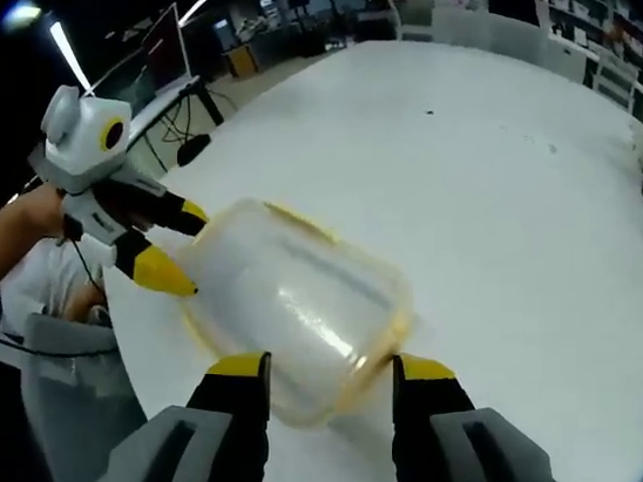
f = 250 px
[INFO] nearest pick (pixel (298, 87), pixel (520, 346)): pixel (520, 346)
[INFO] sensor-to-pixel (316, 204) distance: 0.283 metres
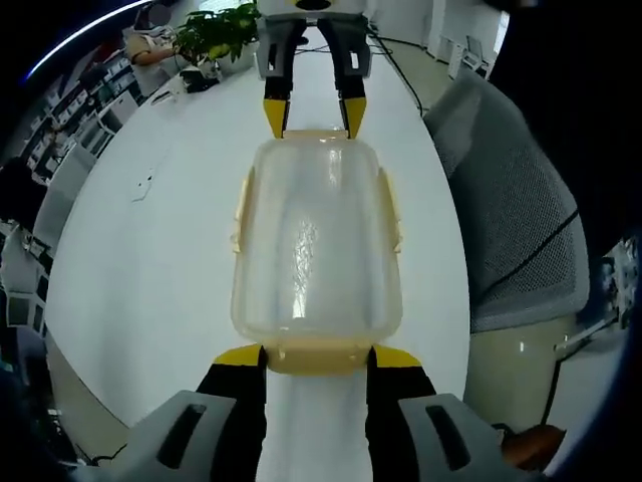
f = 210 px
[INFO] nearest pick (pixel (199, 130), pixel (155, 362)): pixel (155, 362)
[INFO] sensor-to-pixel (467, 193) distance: 0.302 metres
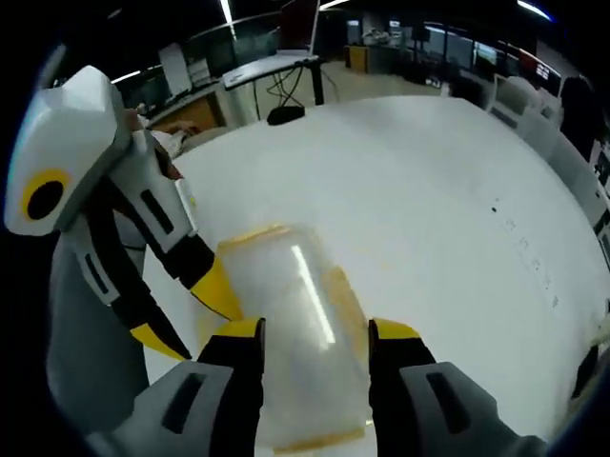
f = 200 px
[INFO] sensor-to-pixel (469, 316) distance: 0.161 metres
